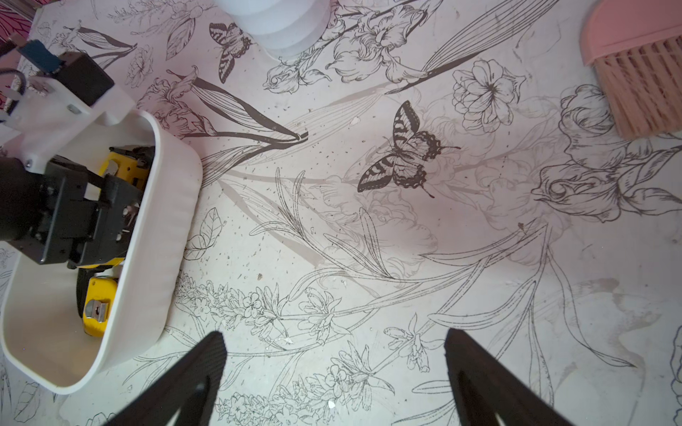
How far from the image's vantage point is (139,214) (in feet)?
0.688

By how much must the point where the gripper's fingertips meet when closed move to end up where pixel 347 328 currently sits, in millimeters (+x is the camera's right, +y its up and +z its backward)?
(10, -46, -111)

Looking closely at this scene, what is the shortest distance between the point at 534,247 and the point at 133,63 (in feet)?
1.796

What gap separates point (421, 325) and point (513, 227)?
100 mm

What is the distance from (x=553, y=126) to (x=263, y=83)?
0.285 m

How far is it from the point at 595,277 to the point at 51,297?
1.700 feet

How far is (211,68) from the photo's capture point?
314mm

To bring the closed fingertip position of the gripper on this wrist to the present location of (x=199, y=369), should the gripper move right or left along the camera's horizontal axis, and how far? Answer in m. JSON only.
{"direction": "left", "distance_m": 0.046}

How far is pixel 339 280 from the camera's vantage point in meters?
0.216

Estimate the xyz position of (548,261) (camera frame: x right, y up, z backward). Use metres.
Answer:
(0.156, -0.036, -0.174)

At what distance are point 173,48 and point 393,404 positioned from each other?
48.0 centimetres

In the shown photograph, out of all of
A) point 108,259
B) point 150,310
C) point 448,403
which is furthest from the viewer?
point 150,310

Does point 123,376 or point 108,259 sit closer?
point 108,259

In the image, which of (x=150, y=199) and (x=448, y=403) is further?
(x=150, y=199)

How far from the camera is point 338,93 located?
9.88 inches

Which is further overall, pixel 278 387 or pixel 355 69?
pixel 355 69

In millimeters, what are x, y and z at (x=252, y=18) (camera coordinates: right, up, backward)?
(-75, 162, -218)

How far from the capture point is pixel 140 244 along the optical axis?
0.211 meters

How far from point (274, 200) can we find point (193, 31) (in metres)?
0.277

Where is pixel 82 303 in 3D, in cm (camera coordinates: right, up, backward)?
(-30.1, -10.5, -28.4)

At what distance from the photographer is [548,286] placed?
0.172 m

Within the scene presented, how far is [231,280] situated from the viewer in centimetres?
24.9

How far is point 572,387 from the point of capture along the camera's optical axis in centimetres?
15.9

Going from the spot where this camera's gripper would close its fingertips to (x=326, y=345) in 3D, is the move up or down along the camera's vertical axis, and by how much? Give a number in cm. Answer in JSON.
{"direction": "down", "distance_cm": 6.0}

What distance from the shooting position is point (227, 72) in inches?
11.99

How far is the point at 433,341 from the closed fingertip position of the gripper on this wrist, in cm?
12.7

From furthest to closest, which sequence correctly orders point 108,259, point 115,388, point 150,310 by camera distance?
point 115,388 > point 150,310 > point 108,259
